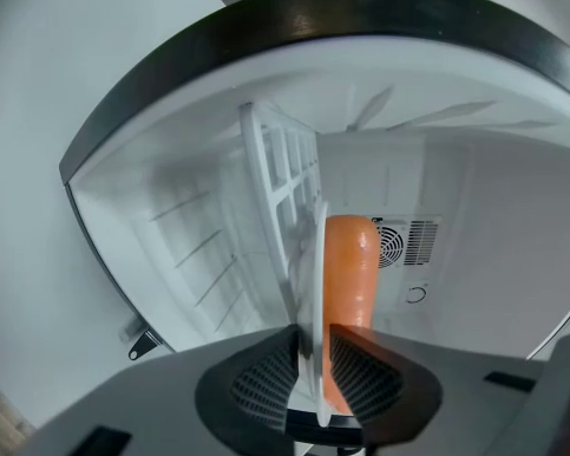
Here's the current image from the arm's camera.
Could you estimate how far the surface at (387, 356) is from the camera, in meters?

It's 0.056 meters away.

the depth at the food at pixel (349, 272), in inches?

I'd estimate 3.9 inches.

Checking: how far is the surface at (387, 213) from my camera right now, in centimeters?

Depth: 23.6 centimeters.

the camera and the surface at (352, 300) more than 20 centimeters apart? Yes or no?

no

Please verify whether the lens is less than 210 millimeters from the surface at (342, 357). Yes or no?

yes

